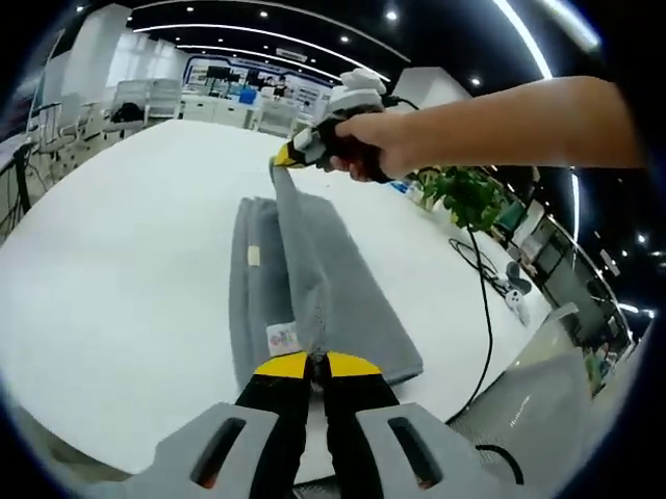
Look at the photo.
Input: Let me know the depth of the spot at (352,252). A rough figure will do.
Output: 0.35 m
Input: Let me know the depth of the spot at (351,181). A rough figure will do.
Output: 0.78 m
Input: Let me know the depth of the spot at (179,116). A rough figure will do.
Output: 1.78 m
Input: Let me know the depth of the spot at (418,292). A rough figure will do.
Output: 0.37 m
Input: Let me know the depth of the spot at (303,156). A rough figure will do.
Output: 0.29 m
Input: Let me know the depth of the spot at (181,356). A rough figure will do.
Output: 0.14 m
